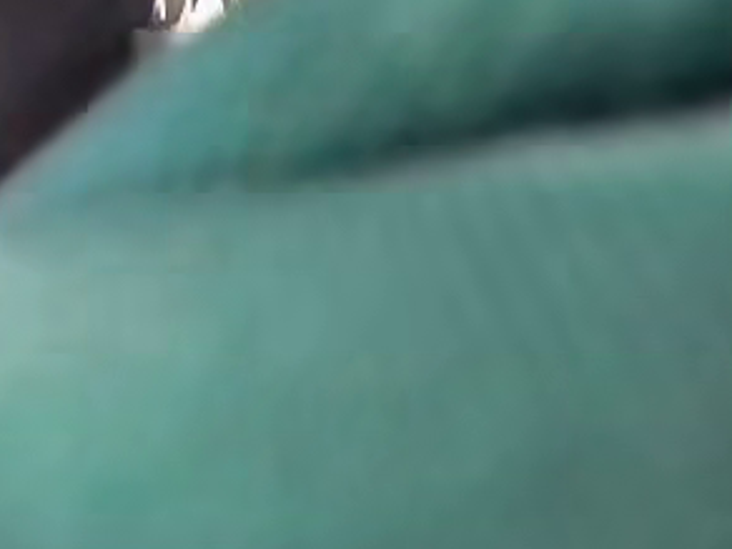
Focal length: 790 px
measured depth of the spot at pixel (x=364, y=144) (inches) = 1.6
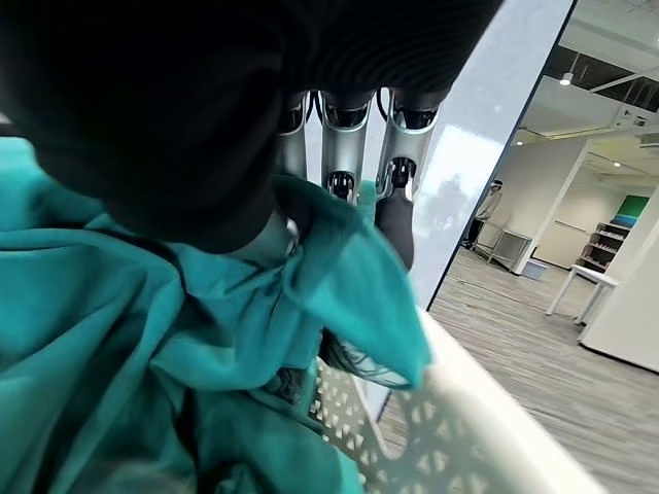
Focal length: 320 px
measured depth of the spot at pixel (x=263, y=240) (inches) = 2.6
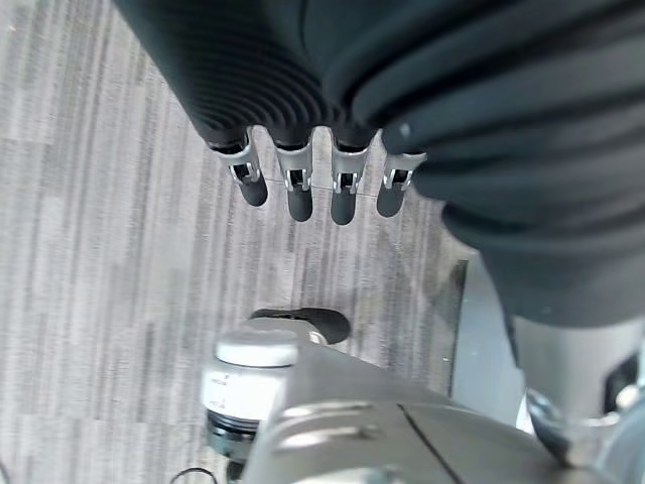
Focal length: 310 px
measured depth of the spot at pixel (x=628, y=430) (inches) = 7.3
